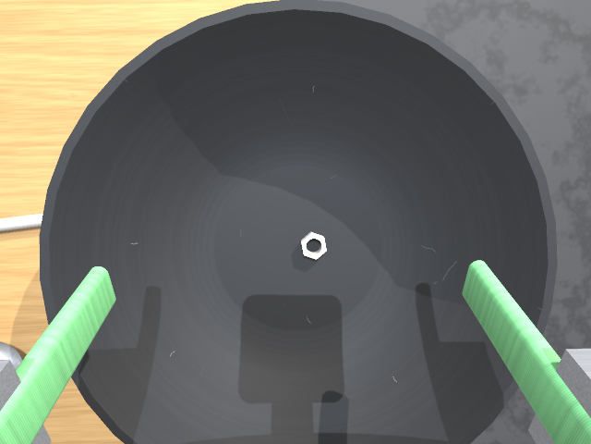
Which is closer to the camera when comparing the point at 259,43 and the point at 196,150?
the point at 259,43

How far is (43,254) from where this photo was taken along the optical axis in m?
0.12

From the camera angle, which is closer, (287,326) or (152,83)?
(152,83)

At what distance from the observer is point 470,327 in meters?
0.14

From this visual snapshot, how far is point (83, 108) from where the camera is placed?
159mm

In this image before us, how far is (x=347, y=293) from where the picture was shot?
16.5cm

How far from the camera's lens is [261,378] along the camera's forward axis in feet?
0.52

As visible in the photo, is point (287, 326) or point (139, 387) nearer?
point (139, 387)

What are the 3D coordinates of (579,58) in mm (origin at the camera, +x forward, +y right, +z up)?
(161, 119, 68)

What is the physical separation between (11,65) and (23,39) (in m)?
0.01

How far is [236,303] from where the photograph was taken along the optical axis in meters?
0.16

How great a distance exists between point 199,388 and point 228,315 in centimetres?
3.0

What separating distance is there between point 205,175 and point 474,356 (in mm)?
123

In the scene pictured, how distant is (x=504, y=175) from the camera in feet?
0.42

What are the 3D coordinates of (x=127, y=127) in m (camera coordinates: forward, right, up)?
(0.127, -0.056, 0.031)

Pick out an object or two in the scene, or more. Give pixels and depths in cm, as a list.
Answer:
- bowl (238, 203): 16.0 cm
- nut (317, 252): 15.9 cm

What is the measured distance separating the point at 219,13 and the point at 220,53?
0.042 ft

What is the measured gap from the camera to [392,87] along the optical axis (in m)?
0.13
